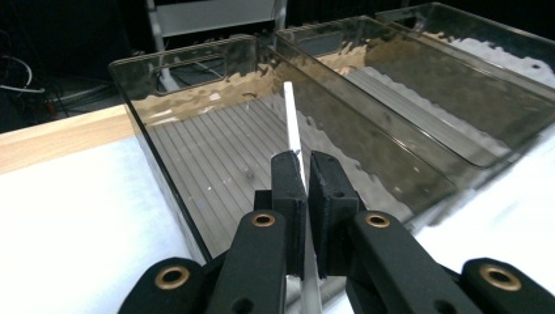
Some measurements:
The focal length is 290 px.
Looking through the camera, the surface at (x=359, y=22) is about 15.9 inches away.
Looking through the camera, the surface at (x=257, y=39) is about 12.7 inches away.
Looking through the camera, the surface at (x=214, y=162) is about 11.1 inches away.
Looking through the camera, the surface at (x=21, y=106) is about 43.4 inches away.
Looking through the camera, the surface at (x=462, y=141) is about 13.1 inches away.
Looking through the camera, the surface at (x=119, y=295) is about 7.6 inches away.
